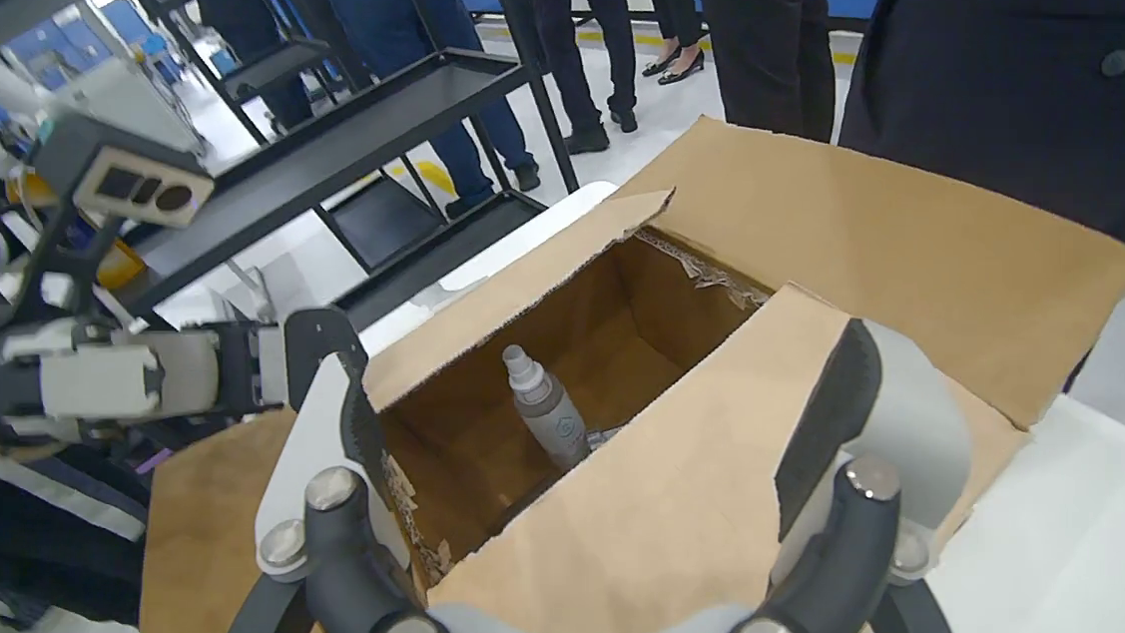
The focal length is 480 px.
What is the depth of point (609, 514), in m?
0.193
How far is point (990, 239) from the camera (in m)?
0.236
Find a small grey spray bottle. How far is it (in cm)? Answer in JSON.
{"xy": [546, 407], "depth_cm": 32.4}
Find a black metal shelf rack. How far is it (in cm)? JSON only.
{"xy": [322, 159], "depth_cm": 68.5}
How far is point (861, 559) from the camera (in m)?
0.062
